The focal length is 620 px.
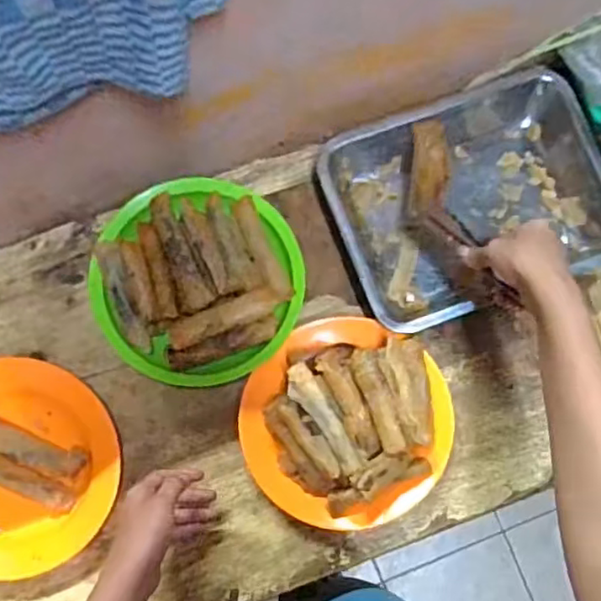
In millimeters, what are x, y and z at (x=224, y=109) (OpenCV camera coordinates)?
(-67, -163, 616)

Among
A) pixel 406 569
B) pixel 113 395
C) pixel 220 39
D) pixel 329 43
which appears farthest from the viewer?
pixel 406 569

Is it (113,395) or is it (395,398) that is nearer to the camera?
(395,398)

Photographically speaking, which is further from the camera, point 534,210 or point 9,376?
point 534,210

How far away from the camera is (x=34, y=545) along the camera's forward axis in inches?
22.78

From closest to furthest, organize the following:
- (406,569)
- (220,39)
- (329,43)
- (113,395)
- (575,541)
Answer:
1. (575,541)
2. (220,39)
3. (329,43)
4. (113,395)
5. (406,569)

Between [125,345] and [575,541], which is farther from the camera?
[125,345]

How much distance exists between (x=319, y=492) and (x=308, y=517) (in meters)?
0.027

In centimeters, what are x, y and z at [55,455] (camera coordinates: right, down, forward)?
(-24.3, 15.7, 60.7)

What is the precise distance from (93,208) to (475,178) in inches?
16.04

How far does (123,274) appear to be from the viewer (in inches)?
24.74

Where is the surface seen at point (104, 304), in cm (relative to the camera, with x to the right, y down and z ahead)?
(-19.2, 1.1, 63.5)

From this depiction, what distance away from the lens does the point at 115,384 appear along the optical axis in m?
0.648

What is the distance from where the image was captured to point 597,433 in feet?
1.343

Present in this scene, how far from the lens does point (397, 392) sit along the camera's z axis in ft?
1.893

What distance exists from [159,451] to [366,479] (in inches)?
8.64

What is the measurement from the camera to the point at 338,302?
67.0 centimetres

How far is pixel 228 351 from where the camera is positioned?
629 millimetres

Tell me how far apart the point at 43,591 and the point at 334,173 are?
523mm

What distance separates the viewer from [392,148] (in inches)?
29.13

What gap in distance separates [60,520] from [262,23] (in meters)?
0.481

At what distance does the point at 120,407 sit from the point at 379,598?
340 mm

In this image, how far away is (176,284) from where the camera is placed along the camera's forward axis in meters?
0.626
